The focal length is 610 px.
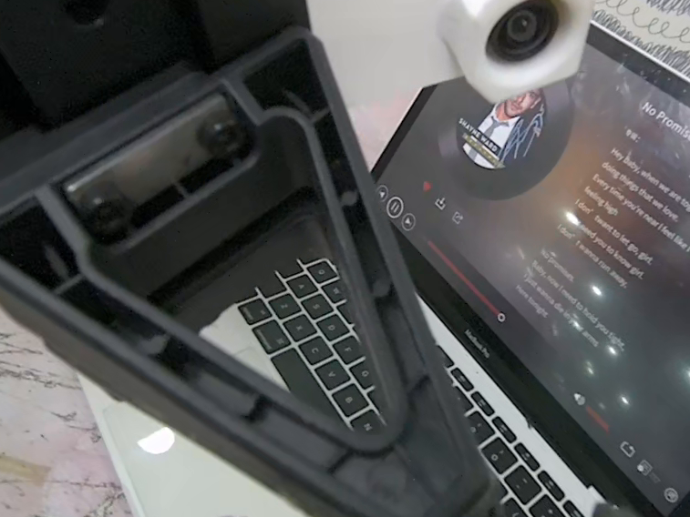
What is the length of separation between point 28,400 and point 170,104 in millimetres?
294

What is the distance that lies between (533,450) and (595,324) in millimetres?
77

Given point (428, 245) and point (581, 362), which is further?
point (428, 245)

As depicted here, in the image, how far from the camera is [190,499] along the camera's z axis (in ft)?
1.035

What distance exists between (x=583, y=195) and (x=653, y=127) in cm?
5.5

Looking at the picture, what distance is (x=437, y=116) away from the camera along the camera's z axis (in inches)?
17.18

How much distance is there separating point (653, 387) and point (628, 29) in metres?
0.358

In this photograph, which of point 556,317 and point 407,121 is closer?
point 556,317

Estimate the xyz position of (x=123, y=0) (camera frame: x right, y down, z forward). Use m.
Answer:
(-0.035, -0.039, 0.099)

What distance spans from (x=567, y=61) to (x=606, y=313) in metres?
0.235

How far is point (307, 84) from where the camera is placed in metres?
0.113

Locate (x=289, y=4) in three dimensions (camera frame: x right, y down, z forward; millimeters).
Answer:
(-9, -43, 108)

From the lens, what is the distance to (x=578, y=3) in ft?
0.451

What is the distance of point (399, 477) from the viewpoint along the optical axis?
0.281ft

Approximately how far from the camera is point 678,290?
1.062 feet

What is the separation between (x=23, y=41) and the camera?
9.5 centimetres

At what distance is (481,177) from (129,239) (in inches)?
13.21

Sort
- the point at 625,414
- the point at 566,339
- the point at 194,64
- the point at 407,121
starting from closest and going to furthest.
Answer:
1. the point at 194,64
2. the point at 625,414
3. the point at 566,339
4. the point at 407,121

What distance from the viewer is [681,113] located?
326 millimetres

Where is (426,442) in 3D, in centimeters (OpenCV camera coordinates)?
(1.2, 2.4, 8.8)

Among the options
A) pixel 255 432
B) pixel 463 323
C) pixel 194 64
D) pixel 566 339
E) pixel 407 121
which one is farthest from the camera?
pixel 407 121

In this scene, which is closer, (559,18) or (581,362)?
(559,18)

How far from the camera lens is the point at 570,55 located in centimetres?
14.8
